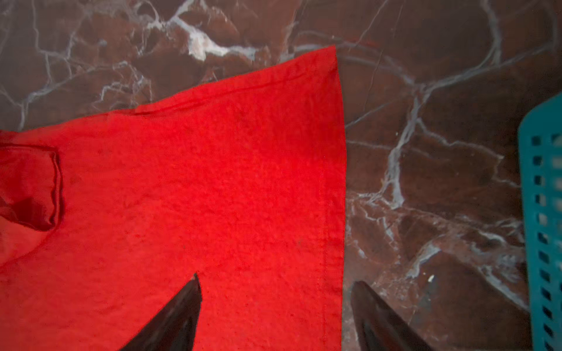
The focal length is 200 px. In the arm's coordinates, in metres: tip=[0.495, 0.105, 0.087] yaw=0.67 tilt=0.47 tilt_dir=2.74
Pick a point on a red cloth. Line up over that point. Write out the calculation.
Red cloth: pixel (200, 182)
Going straight down, the gripper lands at: (293, 235)
Offset right in the image: about -0.086 m
Offset up in the image: about 0.041 m
Image right, in the arm's axes = (cos(yaw), sin(yaw)) = (cos(0.67), sin(0.67)) = (0.784, 0.621)
Image up, in the arm's axes = (-sin(yaw), cos(yaw)) = (-0.621, 0.784)
Move = offset right * image right + offset up * image up = -0.086 * (0.784, 0.621) + 0.041 * (-0.621, 0.784) = (-0.093, -0.021) m
New position = tip + move = (0.495, 0.105) + (-0.093, -0.021) = (0.402, 0.084) m
Length of the move = sqrt((-0.093)^2 + (-0.021)^2) = 0.095 m
Lined up already (within 0.02 m)? 0.095 >= 0.02, so no
